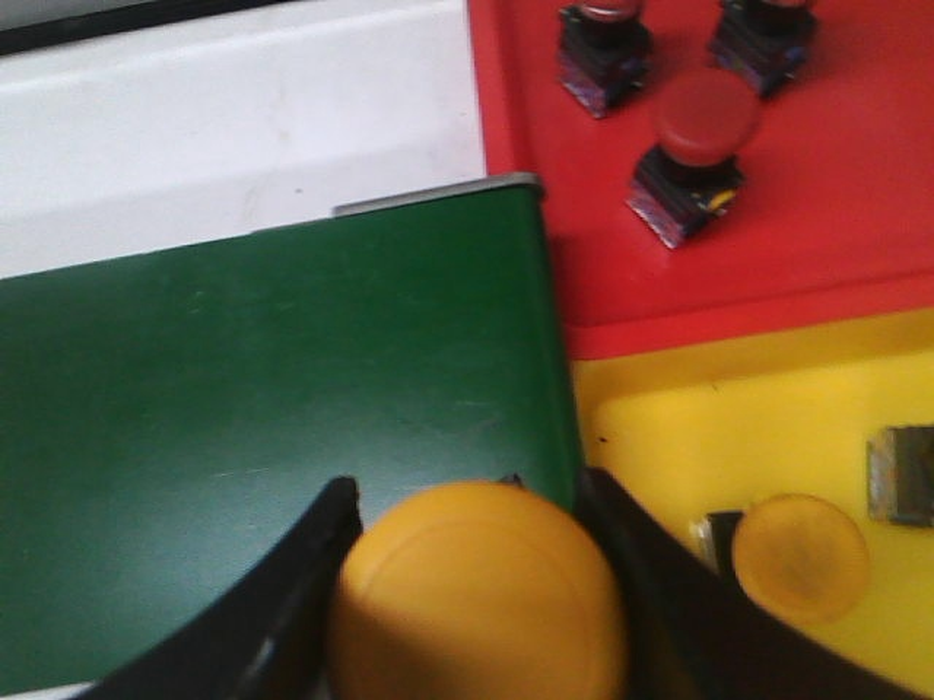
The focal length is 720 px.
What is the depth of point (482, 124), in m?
0.322
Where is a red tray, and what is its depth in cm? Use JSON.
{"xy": [825, 236], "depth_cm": 31.9}
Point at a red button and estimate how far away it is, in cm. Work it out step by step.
Pixel: (708, 110)
Endpoints: (667, 153), (740, 80)
Span in the image = √((740 − 667)² + (153 − 80)²) = 103 px
Physical span ≈ 3.6 cm
Distance from the camera = focal length × physical span / span in the image = 720 × 3.6 / 103 = 25.2 cm
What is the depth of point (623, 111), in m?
0.350
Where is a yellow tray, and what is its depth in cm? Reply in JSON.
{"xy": [727, 423], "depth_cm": 29.9}
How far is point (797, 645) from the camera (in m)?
0.068
